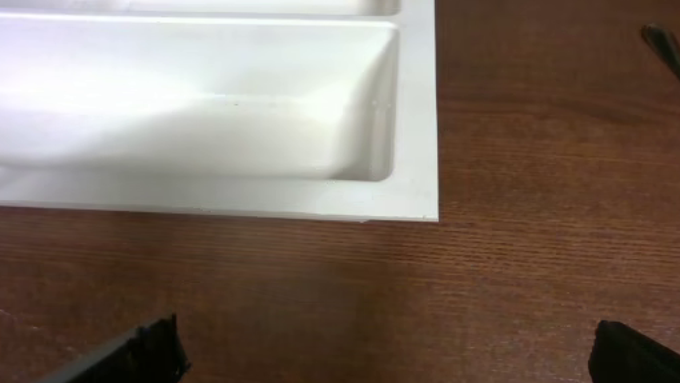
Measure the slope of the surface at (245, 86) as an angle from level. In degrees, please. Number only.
80

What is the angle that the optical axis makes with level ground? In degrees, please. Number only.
59

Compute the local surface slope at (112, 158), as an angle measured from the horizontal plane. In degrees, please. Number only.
2

